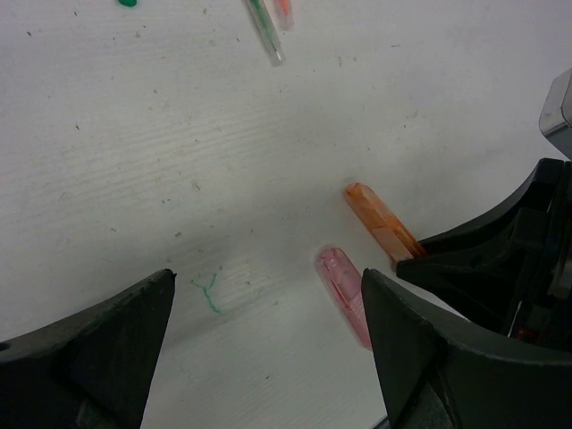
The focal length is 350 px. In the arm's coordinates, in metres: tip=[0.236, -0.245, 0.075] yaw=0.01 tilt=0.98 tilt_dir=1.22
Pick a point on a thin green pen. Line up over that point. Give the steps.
Thin green pen: at (266, 36)
Spot straight below the gripper: (223, 262)
Error right in the picture ≈ 0.026 m
Error up in the picture ≈ 0.147 m
Picture right, in the arm's axes = (cos(yaw), sin(yaw)) = (cos(0.01), sin(0.01)) = (1.000, 0.010)
Picture up, in the arm's axes = (-sin(yaw), cos(yaw)) = (-0.010, 1.000)
Move = error right × picture right + error up × picture up = 0.026 × (1.000, 0.010) + 0.147 × (-0.010, 1.000) = (0.025, 0.147) m
Target = tip + move = (0.236, -0.245) + (0.025, 0.147) = (0.261, -0.098) m
Distance to move = √(0.025² + 0.147²) = 0.149 m
Lined up to begin with (within 0.02 m)? 0.149 ≥ 0.02, so no
